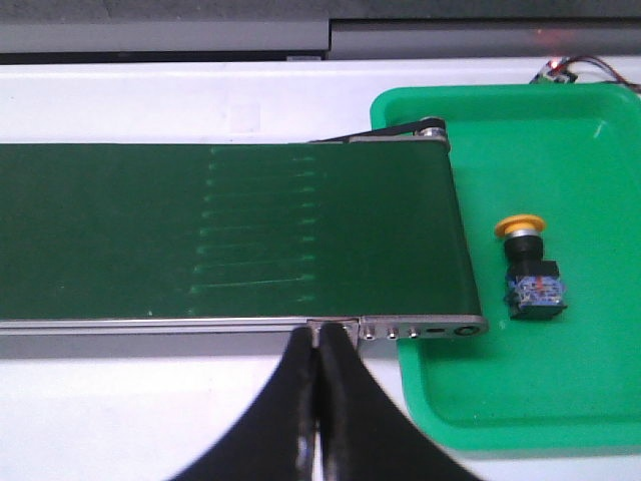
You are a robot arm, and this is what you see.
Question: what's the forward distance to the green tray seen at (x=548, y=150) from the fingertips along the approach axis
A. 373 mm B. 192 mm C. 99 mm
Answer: A

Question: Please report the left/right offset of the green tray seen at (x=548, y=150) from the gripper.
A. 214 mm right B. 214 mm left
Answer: A

